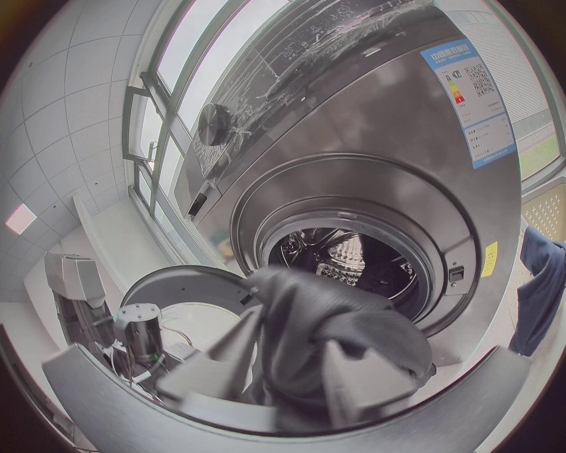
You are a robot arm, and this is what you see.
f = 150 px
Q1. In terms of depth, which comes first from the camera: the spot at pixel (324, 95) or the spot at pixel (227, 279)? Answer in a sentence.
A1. Of the spot at pixel (324, 95) and the spot at pixel (227, 279), the shallower in depth is the spot at pixel (324, 95).

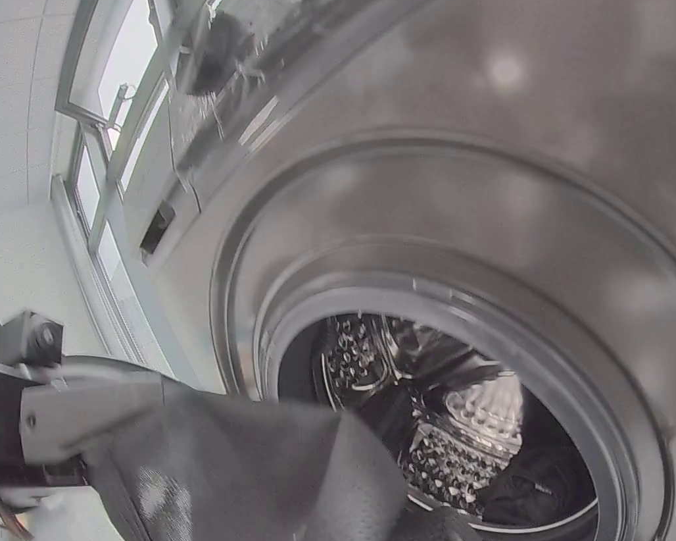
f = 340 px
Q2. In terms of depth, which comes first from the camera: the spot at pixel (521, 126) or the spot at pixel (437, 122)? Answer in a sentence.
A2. Of the spot at pixel (521, 126) and the spot at pixel (437, 122), the shallower in depth is the spot at pixel (521, 126).

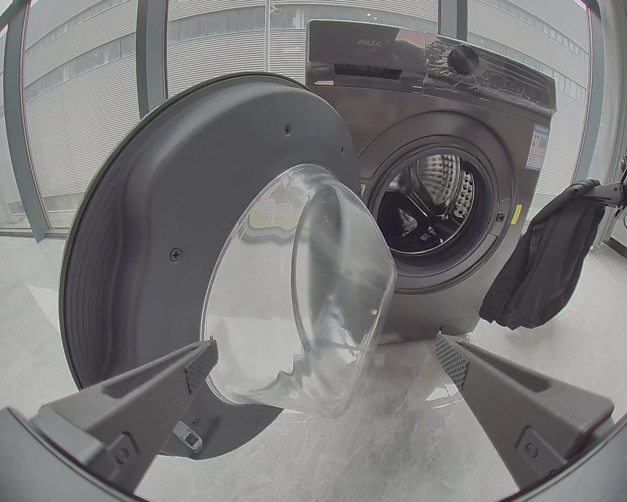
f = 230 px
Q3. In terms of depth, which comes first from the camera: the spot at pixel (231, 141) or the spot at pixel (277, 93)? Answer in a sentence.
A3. Of the spot at pixel (231, 141) and the spot at pixel (277, 93), the shallower in depth is the spot at pixel (231, 141).

